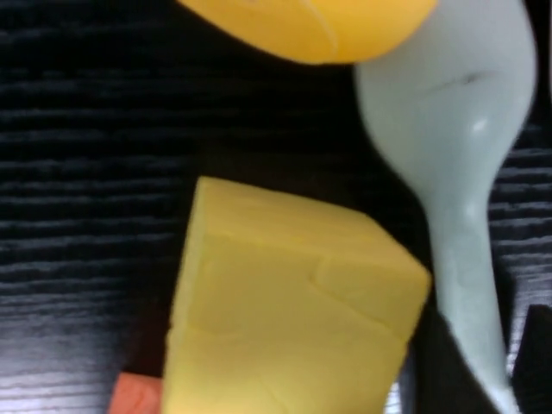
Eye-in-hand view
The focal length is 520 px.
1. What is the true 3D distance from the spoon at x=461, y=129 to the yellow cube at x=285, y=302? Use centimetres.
4.8 centimetres
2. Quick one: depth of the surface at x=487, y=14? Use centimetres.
9.1 centimetres
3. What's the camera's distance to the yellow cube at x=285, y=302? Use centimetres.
7.9 centimetres
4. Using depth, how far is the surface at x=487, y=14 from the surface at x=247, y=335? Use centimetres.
6.8 centimetres
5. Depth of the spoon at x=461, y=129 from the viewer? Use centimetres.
9.8 centimetres
